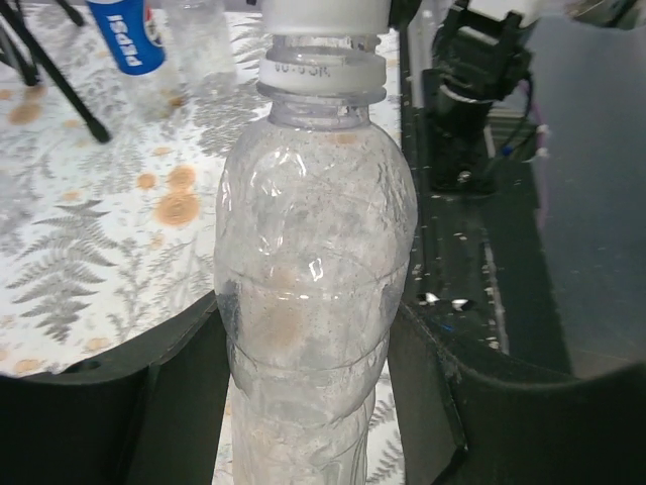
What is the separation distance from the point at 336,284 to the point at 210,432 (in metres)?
0.056

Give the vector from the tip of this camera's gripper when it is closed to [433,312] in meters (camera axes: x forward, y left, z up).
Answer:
(0.214, -0.110, -0.043)

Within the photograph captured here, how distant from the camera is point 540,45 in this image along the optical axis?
0.561 meters

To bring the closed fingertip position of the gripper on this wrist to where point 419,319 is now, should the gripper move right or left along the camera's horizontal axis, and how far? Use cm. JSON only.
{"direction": "right", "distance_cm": 3.0}

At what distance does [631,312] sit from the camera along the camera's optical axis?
14.14 inches

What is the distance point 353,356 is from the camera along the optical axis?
0.106m

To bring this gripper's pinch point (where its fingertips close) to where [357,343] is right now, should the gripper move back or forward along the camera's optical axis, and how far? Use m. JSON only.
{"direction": "back", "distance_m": 0.045}

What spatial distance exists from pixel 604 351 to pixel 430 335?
0.341 metres

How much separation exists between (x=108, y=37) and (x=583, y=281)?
1.721 feet

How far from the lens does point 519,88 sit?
51.5 cm

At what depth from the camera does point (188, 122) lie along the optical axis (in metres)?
0.482

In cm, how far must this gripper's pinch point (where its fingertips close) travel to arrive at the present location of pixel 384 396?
21.0

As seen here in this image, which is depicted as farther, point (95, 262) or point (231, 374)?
point (95, 262)

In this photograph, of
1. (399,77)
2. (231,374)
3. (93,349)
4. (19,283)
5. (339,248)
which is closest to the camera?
(339,248)

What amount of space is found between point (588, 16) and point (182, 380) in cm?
75.6

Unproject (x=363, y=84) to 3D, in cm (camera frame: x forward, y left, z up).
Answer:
(8.9, -1.1, 3.7)

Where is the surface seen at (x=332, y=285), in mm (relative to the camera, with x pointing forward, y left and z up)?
(96, -4, -9)

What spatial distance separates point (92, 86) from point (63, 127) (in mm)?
77

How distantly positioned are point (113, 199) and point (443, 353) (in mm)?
424

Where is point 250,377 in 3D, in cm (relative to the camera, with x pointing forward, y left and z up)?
(11.3, 1.8, -3.8)

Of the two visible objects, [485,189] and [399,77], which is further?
[399,77]

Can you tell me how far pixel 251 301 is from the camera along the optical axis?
3.95 inches

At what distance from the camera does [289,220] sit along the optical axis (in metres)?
0.092

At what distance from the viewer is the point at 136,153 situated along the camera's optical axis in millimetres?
457

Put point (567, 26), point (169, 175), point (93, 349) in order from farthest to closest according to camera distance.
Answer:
point (567, 26) > point (169, 175) > point (93, 349)

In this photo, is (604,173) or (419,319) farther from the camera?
(604,173)

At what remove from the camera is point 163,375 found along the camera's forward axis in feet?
0.248
